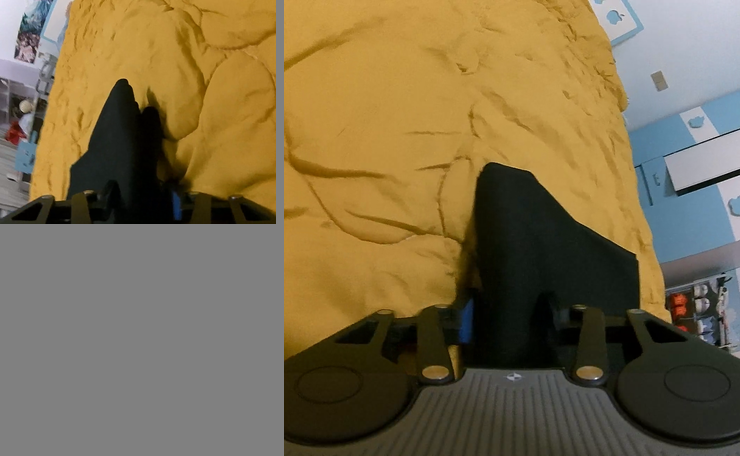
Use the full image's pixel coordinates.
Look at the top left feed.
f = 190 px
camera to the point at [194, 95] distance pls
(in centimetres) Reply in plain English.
It's roughly 13.2 centimeters from the lens.
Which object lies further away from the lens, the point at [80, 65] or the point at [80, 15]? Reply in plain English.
The point at [80, 15], by depth.
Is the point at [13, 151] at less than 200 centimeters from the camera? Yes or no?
No.
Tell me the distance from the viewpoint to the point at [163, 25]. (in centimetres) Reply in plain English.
Estimated at 19.3 centimeters.
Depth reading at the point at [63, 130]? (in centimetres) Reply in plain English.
The camera is 61.8 centimeters from the point at [63, 130].
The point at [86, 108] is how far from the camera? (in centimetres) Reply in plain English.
Approximately 40.2 centimeters.
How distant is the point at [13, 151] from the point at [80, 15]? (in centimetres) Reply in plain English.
I get 256.0 centimeters.
